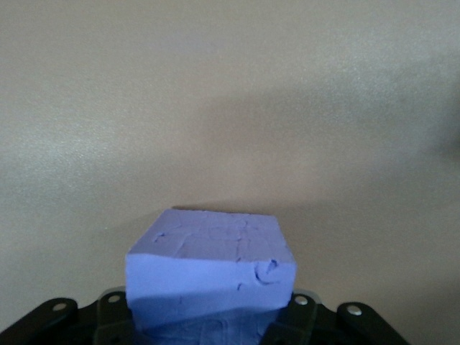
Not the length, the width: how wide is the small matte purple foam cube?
2.5 inches
